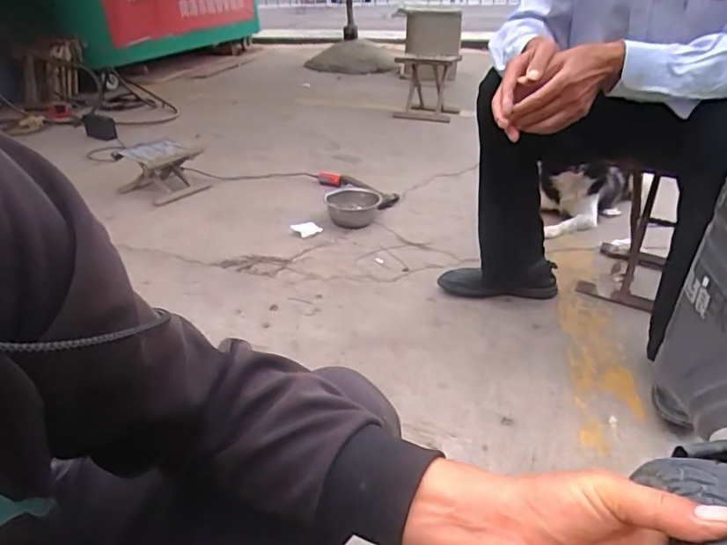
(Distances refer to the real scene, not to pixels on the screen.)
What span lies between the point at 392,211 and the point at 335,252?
11.77 inches

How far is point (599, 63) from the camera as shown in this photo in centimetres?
76.1

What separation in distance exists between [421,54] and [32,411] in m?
2.49

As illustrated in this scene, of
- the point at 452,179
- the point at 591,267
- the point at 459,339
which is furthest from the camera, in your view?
the point at 452,179

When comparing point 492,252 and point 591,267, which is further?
point 591,267

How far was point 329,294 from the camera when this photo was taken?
131.3 cm

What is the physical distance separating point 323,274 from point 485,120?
56.1cm

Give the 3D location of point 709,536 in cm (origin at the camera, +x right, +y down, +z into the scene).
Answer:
(16.7, 12.8, 25.8)

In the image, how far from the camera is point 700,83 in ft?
2.50

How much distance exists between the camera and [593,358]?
1.14 m

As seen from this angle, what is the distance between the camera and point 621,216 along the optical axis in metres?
1.73

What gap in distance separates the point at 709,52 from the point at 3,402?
93.7cm

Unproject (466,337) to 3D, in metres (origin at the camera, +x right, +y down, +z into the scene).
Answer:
(0.231, 0.144, 1.192)

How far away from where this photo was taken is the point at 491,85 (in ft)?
3.42

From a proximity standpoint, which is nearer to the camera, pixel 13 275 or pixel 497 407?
pixel 13 275

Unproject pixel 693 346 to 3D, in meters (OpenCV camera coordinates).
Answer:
(0.255, 0.058, 0.414)

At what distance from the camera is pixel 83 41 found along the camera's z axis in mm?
2436

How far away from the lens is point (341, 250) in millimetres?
1532

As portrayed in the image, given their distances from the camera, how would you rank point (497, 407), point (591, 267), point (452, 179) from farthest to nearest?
1. point (452, 179)
2. point (591, 267)
3. point (497, 407)

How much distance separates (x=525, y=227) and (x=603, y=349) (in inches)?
12.78

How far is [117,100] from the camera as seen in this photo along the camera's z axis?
250.5 centimetres

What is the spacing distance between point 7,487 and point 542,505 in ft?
0.93
